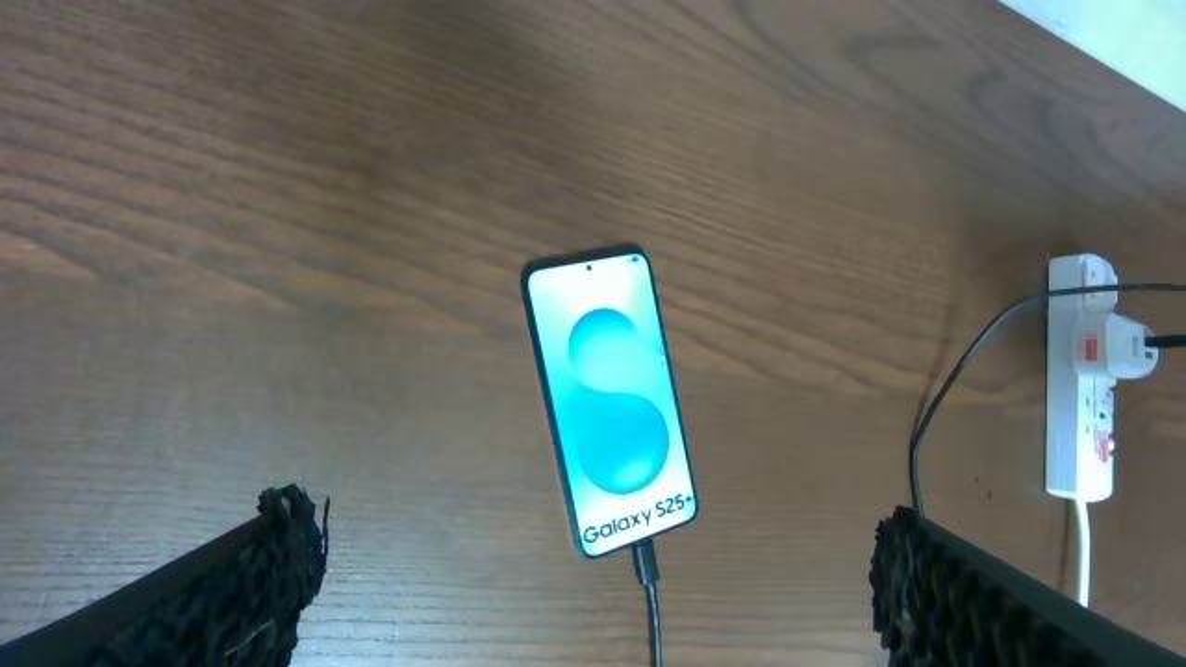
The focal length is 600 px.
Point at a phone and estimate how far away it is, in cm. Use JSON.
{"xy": [590, 297], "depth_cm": 32.2}
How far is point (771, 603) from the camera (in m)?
0.376
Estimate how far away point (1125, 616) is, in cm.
54.1
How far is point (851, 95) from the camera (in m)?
0.429
